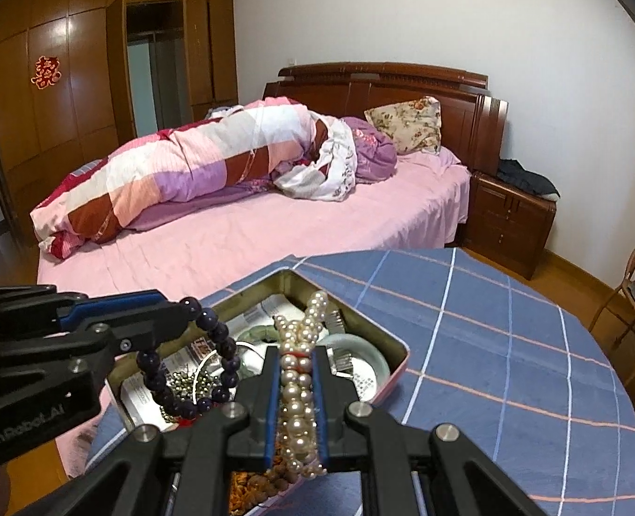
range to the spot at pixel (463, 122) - 140.0cm.
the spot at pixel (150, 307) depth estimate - 11.4cm.
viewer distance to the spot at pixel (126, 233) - 75.8cm.
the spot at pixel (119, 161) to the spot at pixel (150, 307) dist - 88.0cm.
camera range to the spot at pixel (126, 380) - 18.0cm.
